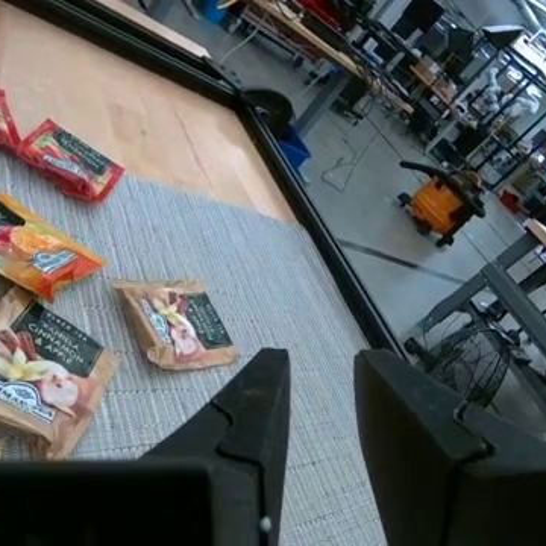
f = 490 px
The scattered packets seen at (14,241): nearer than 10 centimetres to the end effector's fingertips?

No.

